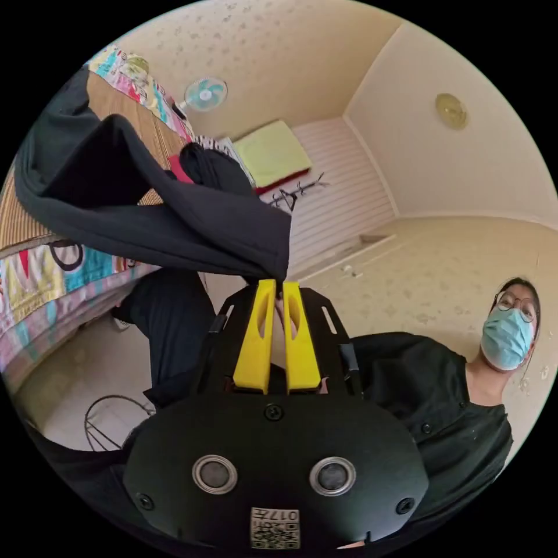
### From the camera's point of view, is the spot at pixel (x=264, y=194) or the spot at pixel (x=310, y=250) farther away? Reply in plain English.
Looks like the spot at pixel (x=310, y=250).

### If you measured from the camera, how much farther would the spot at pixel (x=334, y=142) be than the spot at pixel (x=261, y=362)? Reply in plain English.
Just about 6.9 feet.

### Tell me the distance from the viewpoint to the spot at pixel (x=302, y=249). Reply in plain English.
It's about 8.8 feet away.

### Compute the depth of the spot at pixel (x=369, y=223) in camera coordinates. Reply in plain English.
Roughly 8.4 feet from the viewpoint.

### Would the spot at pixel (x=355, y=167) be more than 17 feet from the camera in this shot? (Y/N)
N

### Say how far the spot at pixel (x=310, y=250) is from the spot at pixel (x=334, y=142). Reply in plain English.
About 6.7 feet.

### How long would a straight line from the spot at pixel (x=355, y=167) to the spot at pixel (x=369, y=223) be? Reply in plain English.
Around 3.5 feet.

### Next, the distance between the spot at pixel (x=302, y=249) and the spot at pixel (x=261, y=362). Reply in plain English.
Around 8.8 feet, point to point.

